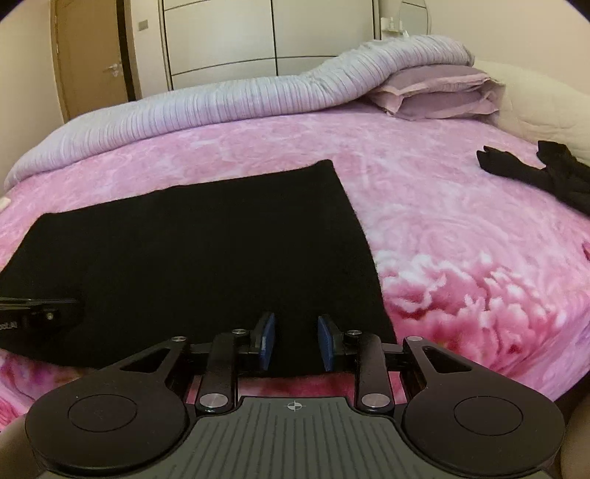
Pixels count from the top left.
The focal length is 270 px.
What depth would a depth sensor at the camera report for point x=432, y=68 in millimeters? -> 658 mm.
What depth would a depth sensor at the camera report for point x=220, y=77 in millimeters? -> 1727 mm.
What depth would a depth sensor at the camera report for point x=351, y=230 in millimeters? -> 210 mm.
